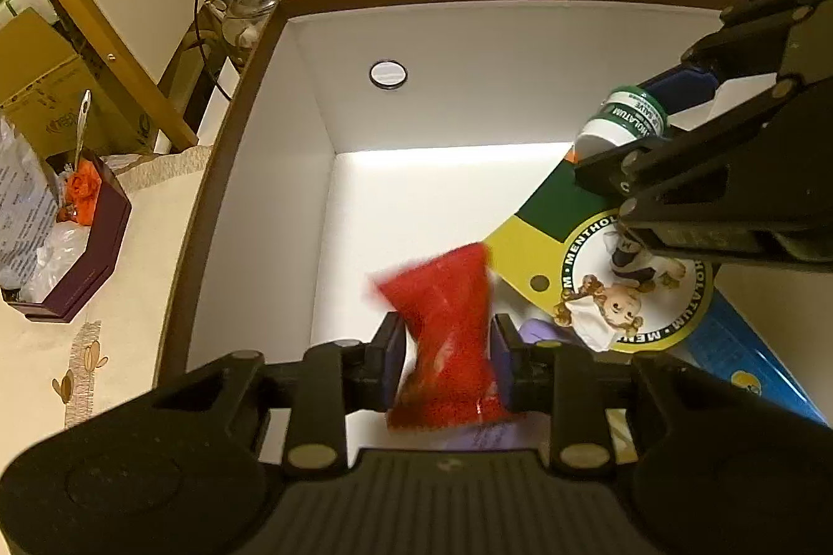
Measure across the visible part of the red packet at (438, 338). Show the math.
True size ≈ 5.4 cm
Opposite edges: (429, 260), (449, 427)
Apparent size = √((449 − 429)² + (427 − 260)²) = 168 px
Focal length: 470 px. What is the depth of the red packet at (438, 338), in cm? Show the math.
Depth = focal length × true size / apparent size = 470 × 5.4 / 168 = 15.1 cm
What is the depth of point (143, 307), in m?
0.548
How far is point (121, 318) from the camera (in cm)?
54.0
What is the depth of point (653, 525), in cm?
4.4
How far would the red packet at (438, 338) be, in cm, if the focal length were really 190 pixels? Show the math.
Depth = focal length × true size / apparent size = 190 × 5.4 / 168 = 6.1 cm
